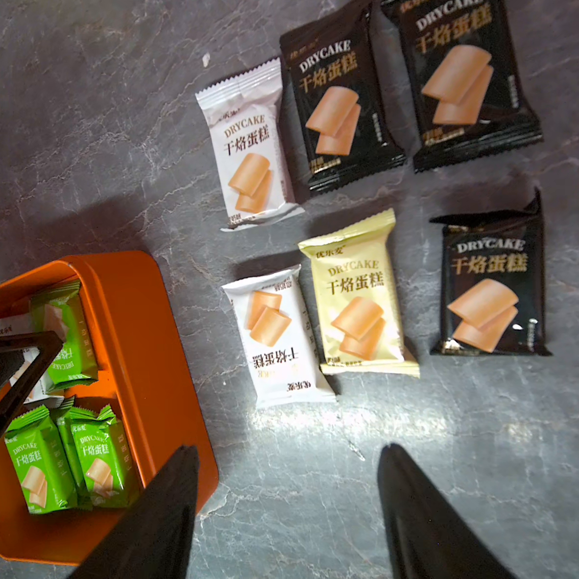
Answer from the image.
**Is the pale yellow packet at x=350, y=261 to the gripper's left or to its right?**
right

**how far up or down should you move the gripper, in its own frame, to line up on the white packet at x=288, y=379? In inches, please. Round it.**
2 in down

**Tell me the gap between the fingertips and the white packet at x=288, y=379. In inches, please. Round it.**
4 in

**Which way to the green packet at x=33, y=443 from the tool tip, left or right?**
left

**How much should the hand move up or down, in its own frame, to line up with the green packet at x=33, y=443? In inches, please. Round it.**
6 in down

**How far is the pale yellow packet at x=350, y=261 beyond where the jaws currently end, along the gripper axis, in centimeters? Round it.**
11 cm

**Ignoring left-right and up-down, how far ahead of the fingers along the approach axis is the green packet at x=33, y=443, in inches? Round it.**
5 in

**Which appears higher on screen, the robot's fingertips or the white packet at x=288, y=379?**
the white packet at x=288, y=379

